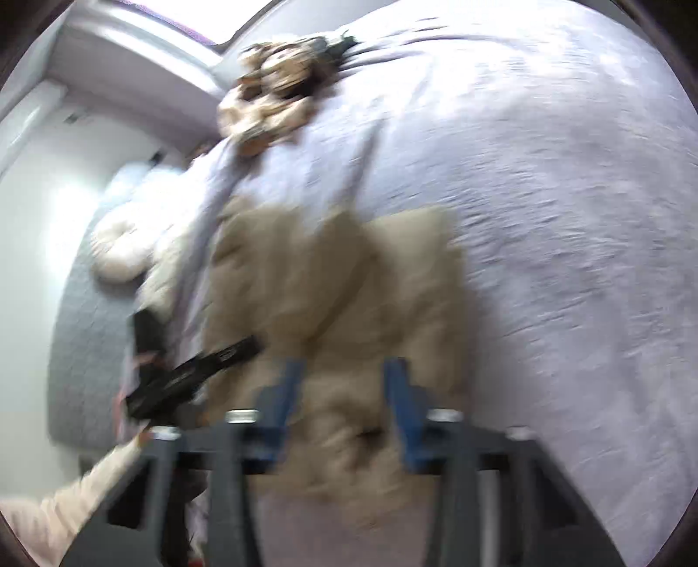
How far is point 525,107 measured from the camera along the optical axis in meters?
0.218

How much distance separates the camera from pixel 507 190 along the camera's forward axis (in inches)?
8.45

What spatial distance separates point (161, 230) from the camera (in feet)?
3.410

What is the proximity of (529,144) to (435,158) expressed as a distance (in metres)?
0.125

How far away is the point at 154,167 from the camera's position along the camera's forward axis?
127.5 cm

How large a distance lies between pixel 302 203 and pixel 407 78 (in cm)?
34.6

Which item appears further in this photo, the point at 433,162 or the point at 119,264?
the point at 119,264

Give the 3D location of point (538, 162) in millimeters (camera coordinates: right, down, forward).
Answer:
(202, -141, 197)

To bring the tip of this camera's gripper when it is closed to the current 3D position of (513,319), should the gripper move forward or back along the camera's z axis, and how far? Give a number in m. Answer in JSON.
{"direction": "forward", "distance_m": 0.048}

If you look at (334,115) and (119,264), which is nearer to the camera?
(334,115)

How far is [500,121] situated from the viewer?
0.242 meters

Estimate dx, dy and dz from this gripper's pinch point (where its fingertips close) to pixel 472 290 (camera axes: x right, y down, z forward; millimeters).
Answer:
(109, -44, 81)

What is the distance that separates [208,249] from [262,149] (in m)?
0.350

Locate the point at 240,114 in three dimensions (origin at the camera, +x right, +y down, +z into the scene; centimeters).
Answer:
(-30.1, -55.2, 62.7)

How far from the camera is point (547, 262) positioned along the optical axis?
17.2 centimetres

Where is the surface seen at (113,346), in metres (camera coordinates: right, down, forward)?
(-0.926, 0.193, 0.797)

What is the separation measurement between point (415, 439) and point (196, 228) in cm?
83.1

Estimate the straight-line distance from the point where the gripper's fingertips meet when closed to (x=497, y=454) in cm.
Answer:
8.6

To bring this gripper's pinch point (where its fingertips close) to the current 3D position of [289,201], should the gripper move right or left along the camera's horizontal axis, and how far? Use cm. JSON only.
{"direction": "left", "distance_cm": 10.3}

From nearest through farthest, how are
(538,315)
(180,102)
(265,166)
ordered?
1. (538,315)
2. (265,166)
3. (180,102)

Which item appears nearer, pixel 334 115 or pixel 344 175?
pixel 344 175

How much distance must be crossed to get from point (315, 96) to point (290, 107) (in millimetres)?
97

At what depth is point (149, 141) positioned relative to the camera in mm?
1447

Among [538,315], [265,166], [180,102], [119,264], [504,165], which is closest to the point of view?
[538,315]

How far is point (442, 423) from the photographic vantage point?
0.067 meters

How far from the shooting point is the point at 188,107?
1355 mm

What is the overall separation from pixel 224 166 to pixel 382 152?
0.616 metres
